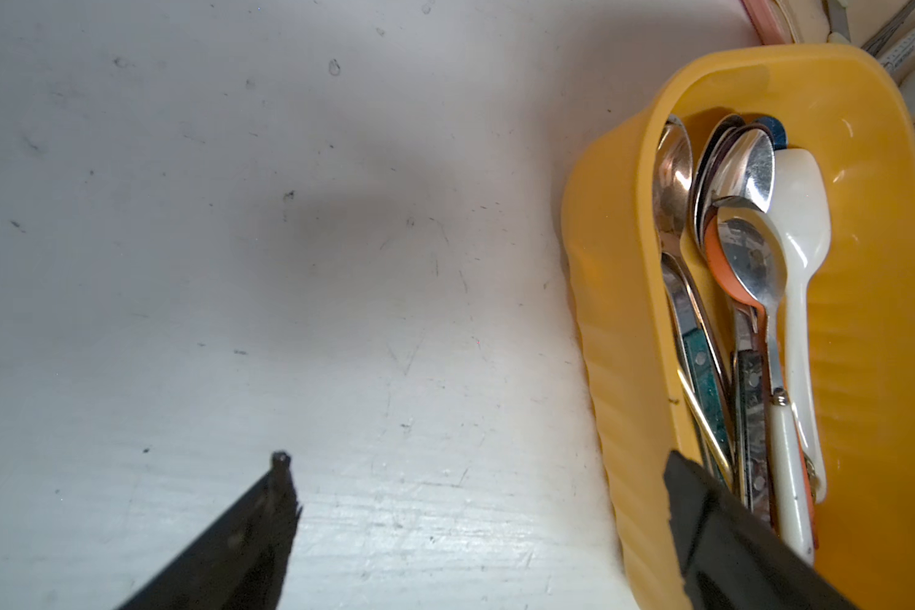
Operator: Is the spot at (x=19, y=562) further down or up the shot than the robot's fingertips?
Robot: down
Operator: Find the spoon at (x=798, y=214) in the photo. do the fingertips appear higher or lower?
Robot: lower
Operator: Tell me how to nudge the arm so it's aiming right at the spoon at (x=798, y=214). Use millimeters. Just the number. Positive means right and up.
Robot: (160, 7)
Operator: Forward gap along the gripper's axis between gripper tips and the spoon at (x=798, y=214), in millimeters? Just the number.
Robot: 131
